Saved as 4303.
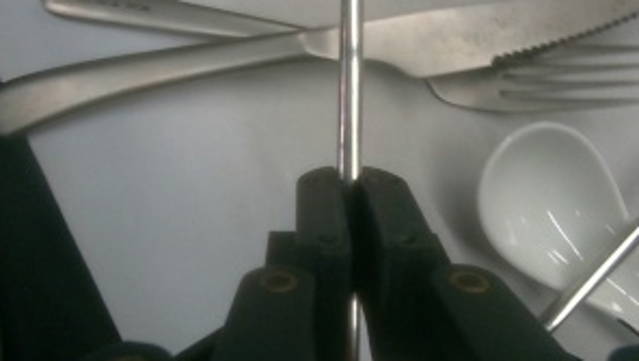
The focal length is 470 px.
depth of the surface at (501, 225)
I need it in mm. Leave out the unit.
142

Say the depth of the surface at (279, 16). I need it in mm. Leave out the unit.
159

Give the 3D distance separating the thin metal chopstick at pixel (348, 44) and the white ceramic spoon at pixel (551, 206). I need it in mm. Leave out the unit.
88

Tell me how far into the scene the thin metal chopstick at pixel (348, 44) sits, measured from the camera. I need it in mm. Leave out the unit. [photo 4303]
99

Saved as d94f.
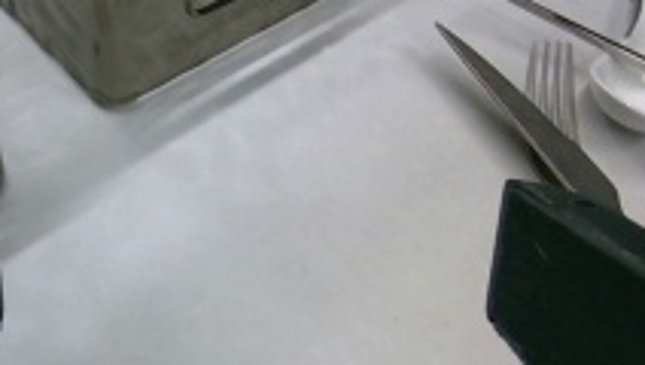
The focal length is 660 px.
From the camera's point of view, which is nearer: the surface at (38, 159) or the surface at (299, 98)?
surface at (38, 159)

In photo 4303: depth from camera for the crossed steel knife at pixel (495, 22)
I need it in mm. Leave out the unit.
147

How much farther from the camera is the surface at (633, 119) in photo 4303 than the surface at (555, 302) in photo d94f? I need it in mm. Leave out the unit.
71

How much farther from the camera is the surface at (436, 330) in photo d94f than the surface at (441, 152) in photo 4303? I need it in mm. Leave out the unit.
66

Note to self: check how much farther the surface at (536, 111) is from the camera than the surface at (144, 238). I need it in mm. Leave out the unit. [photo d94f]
71

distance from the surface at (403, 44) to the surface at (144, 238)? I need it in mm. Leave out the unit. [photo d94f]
157

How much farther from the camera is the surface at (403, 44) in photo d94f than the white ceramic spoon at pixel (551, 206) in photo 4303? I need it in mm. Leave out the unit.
164

